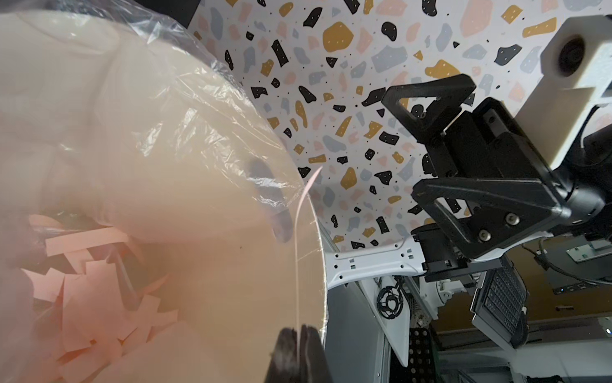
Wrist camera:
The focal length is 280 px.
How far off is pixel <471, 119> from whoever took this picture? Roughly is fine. 25 cm
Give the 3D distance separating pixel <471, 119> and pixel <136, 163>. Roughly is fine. 30 cm
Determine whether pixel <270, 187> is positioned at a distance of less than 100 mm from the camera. No
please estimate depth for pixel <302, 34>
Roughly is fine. 62 cm
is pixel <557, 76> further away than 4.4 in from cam Yes
